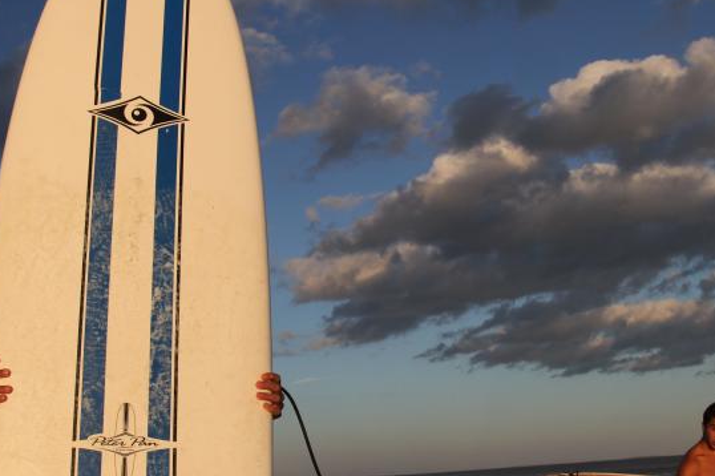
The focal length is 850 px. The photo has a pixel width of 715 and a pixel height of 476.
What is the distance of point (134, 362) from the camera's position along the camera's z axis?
7.79ft

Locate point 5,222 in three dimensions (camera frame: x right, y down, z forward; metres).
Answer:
(-1.01, -0.04, 2.54)

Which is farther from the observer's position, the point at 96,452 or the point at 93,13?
the point at 93,13

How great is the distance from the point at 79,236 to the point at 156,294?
0.28m

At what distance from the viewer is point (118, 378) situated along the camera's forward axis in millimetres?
2354

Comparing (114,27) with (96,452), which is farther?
(114,27)

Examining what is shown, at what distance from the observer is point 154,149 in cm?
260

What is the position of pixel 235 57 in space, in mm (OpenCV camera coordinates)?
(-394, -586, 2879)

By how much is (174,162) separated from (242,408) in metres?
0.76

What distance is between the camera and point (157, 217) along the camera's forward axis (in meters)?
2.52

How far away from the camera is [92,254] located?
2.47 m

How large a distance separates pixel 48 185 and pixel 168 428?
792 mm

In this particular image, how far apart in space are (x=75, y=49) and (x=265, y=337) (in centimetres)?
105

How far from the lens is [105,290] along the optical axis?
95.7 inches

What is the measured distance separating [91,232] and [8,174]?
0.33m

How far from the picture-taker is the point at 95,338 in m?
2.38

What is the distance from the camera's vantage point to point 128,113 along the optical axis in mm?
2621

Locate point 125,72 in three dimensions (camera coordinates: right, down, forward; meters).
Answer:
(-0.70, -0.49, 2.67)

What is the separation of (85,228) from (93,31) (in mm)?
651

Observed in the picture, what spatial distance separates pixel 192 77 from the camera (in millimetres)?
2742
